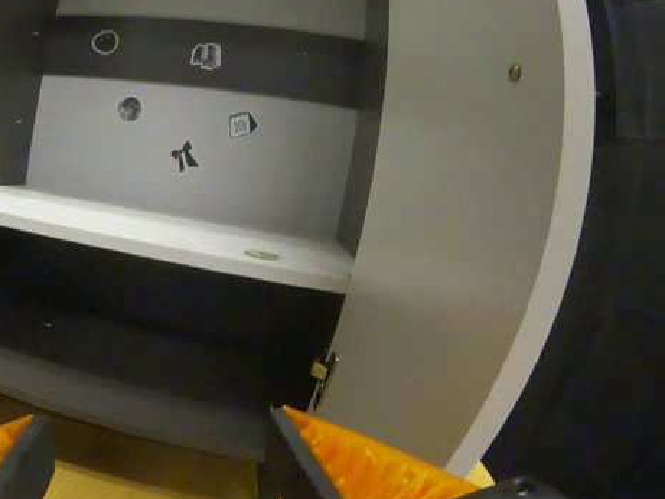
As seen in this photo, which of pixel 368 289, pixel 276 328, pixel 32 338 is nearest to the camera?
pixel 368 289

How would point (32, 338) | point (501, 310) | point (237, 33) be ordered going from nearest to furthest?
point (501, 310)
point (32, 338)
point (237, 33)

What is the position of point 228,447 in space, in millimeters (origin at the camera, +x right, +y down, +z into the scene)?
(-90, 237, 439)

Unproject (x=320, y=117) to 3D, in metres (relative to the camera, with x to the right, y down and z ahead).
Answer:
(-0.008, -0.200, 0.608)

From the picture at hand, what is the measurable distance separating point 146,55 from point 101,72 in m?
0.072

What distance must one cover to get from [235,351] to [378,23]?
531 mm

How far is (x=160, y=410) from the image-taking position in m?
0.458

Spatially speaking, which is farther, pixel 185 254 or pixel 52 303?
pixel 52 303

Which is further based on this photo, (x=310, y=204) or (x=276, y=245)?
(x=310, y=204)

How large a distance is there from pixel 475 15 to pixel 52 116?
23.33 inches

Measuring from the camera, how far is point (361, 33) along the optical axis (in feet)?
1.952

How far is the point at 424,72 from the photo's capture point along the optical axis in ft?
0.948

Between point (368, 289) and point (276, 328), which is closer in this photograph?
point (368, 289)

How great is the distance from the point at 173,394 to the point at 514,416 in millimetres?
987

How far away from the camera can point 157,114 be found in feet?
1.879

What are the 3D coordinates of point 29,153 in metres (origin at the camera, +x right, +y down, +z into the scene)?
(-0.431, -0.160, 0.550)

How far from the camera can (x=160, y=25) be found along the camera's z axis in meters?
0.547

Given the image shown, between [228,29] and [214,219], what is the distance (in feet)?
1.004

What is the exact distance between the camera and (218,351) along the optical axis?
0.637 metres

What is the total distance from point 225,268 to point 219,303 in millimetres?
267

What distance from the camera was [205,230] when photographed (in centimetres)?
51.7

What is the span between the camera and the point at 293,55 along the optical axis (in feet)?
1.923

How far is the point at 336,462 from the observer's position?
120 mm
